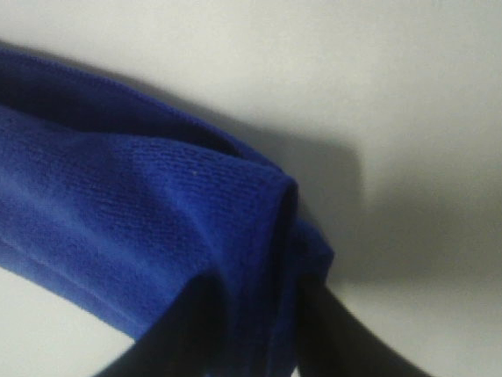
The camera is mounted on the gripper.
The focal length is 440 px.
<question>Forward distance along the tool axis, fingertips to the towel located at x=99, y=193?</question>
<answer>0.7 centimetres.</answer>
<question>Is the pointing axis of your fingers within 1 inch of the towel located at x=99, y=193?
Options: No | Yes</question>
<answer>No</answer>
